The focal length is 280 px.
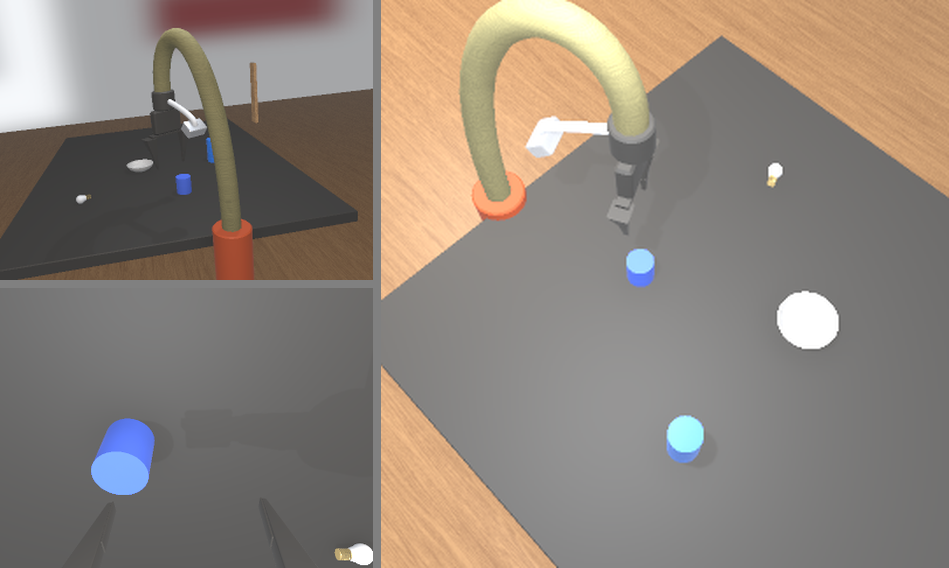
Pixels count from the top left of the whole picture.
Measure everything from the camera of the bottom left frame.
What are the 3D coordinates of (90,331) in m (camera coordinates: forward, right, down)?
(0.213, -0.069, -0.069)

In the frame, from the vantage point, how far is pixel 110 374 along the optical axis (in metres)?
0.23

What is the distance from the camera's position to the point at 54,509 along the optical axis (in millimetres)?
307

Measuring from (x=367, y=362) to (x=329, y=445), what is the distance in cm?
7.9

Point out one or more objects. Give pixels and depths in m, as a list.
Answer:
- bulb (356, 554): 0.322 m
- cylinder (124, 457): 0.210 m

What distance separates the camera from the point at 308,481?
287mm

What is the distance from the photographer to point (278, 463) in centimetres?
27.4

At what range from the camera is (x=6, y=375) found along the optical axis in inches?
9.05

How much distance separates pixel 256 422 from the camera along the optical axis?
25.1cm

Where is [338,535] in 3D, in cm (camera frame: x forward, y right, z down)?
(33.1, 18.2, 13.1)

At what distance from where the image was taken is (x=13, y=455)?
27.0 centimetres

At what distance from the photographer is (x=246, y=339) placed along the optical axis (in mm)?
215
